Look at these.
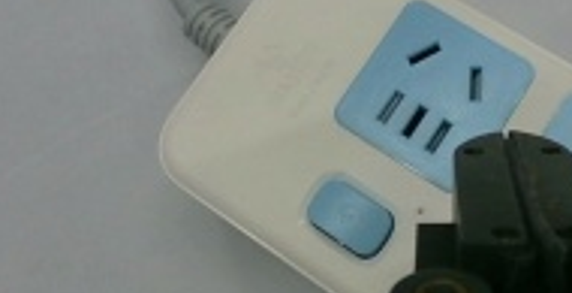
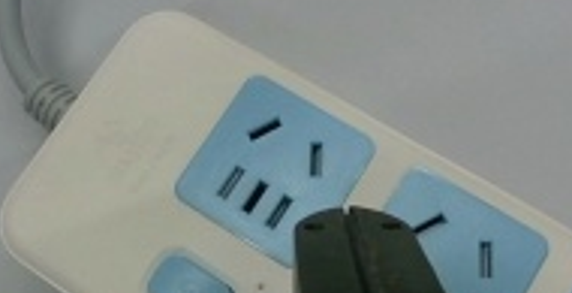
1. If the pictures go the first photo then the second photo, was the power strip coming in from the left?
no
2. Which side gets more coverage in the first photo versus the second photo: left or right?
left
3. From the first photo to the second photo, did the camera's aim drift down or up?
up
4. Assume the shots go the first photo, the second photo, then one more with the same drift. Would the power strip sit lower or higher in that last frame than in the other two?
lower
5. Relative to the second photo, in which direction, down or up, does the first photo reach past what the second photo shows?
down
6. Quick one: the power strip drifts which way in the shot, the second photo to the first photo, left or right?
right
